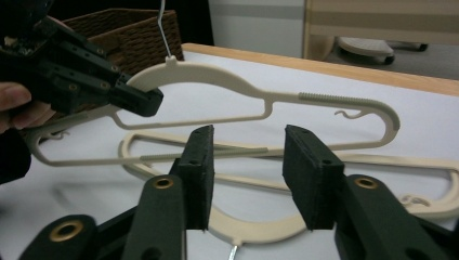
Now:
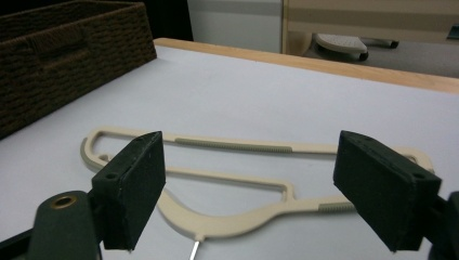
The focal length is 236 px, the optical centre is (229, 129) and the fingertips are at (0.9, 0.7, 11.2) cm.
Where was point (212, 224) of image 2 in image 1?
[249, 230]
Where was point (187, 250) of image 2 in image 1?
[225, 253]
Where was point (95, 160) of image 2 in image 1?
[133, 163]
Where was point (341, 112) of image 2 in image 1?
[375, 120]
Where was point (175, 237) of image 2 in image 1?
[213, 241]
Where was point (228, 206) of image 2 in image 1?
[264, 212]
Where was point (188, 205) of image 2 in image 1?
[224, 210]
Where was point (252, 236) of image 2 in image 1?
[289, 243]
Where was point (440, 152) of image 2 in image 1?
out of view
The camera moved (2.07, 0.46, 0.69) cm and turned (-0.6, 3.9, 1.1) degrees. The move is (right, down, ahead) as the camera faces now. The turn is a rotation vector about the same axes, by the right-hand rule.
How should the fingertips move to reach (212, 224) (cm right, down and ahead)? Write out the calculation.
Match in image 1: (249, 230)
Lens distortion: small
With the camera's turn undone = (249, 230) rotated by (0.6, -3.9, -1.1) degrees = (235, 226)
Shift in x = 235 - 212 = 23 px
Pixels from centre = 235 - 229 = 6 px
Depth = (focal length × move right - pixels from centre × move ahead) / shift = (236 × 2.07 - 6 × 0.69) / 23 = (488.52 - 4.14) / 23 = 484.38 / 23 = 21.1 cm
Right of the camera = (x - centre x) × depth / focal length = (212 - 229) × 21.1 / 236 = -1.5 cm
Down from the camera = (y - centre y) × depth / focal length = (224 - 129) × 21.1 / 236 = 8.5 cm
From the fingertips = (right, down, depth) - fingertips = (-1.5, 8.5, 21.1) - (0.9, 0.7, 11.2) = (-2.4, 7.8, 9.9) cm
Between the fingers? no
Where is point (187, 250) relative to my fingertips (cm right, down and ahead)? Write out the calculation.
Match in image 1: (225, 253)
Lens distortion: small
With the camera's turn undone = (225, 253) rotated by (0.6, -3.9, -1.1) degrees = (211, 250)
Shift in x = 211 - 187 = 24 px
Pixels from centre = 211 - 229 = -18 px
Depth = (focal length × move right - pixels from centre × move ahead) / shift = (236 × 2.07 - (-18) × 0.69) / 24 = (488.52 - (-12.42)) / 24 = 500.94 / 24 = 20.9 cm
Right of the camera = (x - centre x) × depth / focal length = (187 - 229) × 20.9 / 236 = -3.7 cm
Down from the camera = (y - centre y) × depth / focal length = (250 - 129) × 20.9 / 236 = 10.7 cm
From the fingertips = (right, down, depth) - fingertips = (-3.7, 10.7, 20.9) - (0.9, 0.7, 11.2) = (-4.6, 10.0, 9.7) cm
Between the fingers? no
